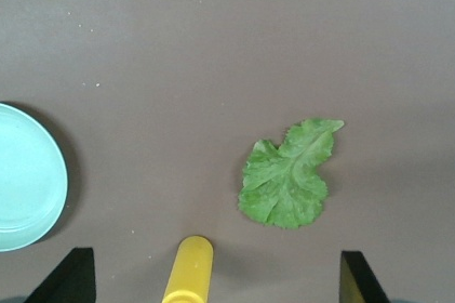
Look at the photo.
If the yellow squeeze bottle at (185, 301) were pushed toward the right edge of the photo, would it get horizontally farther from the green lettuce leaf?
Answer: No
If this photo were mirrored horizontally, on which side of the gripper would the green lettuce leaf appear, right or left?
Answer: Left
